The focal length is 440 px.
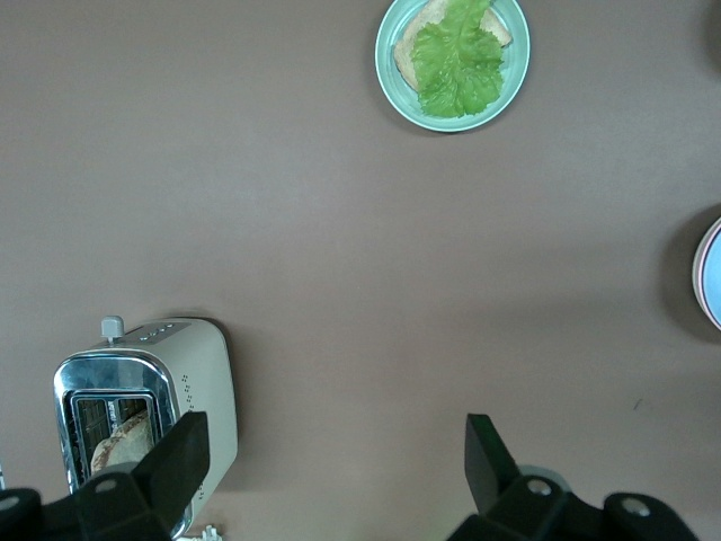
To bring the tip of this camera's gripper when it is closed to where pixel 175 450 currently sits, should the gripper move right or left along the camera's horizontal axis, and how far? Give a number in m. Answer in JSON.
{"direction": "left", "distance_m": 0.044}

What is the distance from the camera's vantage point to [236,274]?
0.655 meters

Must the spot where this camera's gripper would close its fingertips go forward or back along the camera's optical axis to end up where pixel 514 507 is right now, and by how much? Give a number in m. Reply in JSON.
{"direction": "back", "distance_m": 0.067}

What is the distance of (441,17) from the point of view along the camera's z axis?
55.2 cm

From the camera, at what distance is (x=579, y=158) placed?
0.591 m

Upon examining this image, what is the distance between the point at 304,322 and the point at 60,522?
0.557m

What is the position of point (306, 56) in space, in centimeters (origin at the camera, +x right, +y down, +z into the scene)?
(-7.9, -30.3, 60.3)

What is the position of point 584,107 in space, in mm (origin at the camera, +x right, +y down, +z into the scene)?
(295, -225, 582)

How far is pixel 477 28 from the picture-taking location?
0.545 m

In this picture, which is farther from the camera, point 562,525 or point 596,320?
point 596,320

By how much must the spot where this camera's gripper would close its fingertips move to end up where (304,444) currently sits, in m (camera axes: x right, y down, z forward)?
(-0.083, 0.204, 0.521)

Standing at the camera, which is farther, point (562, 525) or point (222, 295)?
point (222, 295)

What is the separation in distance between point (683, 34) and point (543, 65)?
6.91 inches

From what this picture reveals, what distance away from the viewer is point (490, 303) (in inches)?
24.75

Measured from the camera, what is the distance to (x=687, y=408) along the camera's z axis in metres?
0.626

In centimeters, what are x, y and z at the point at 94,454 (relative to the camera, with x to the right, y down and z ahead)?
(-32.5, 21.6, 52.0)

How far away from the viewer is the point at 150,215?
65.3 centimetres

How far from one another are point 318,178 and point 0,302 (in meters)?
0.552

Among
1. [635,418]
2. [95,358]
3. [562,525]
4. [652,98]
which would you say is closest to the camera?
[562,525]

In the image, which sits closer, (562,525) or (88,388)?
(562,525)

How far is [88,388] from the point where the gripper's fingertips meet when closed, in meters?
0.460

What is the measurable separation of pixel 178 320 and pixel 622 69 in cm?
71.0

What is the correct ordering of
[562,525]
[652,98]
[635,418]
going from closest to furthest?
[562,525]
[652,98]
[635,418]

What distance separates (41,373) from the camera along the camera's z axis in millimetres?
706

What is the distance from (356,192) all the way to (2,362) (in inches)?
25.26

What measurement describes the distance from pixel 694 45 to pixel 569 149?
195 mm

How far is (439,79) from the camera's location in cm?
56.9
